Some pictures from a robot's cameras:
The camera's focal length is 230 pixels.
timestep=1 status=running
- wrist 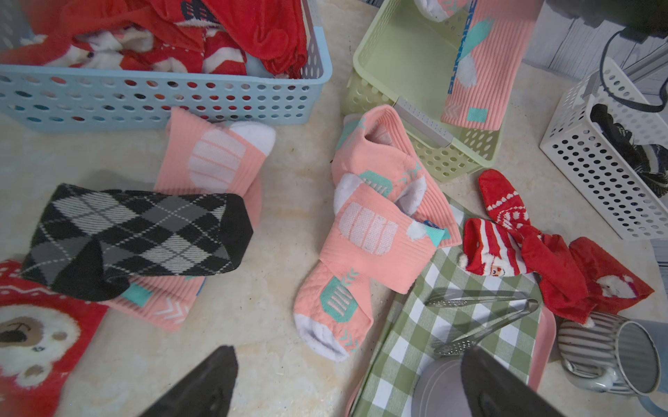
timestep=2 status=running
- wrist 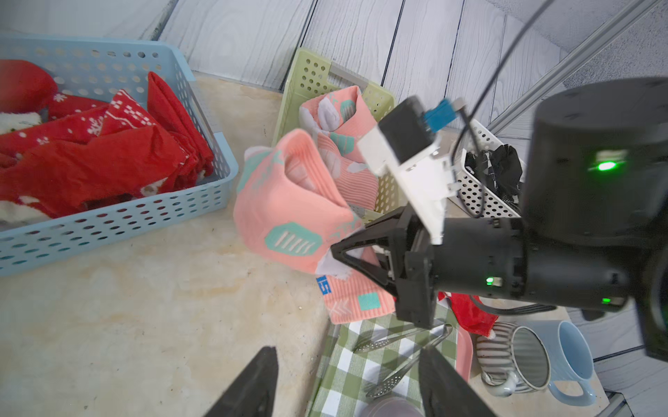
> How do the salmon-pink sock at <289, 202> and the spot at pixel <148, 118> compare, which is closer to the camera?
salmon-pink sock at <289, 202>
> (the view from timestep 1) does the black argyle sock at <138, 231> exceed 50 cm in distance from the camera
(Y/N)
N
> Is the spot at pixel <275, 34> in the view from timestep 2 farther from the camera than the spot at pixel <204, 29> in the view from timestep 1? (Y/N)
Y
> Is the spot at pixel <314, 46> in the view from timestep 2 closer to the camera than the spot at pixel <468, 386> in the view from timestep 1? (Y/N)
N
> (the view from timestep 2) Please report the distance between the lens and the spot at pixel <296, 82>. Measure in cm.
44.5
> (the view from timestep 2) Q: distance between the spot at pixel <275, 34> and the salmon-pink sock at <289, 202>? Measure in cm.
39.0
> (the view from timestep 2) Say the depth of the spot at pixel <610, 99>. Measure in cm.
9.2
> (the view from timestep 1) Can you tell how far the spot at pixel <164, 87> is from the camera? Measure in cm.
20.3
